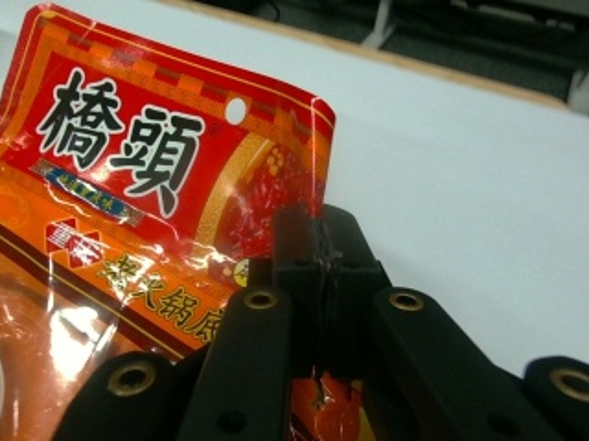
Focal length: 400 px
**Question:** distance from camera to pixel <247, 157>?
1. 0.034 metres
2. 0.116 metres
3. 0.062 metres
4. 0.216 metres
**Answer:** 2

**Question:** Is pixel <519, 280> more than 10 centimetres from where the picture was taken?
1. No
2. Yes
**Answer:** 2

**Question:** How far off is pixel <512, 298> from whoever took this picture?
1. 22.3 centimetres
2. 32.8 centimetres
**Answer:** 1

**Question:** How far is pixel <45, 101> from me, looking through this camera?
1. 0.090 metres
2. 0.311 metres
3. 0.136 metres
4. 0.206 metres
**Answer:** 3

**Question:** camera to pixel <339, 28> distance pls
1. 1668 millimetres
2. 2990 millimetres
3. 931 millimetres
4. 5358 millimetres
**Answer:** 1

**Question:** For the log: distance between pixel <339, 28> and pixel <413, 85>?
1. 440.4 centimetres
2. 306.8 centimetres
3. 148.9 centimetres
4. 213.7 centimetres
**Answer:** 3

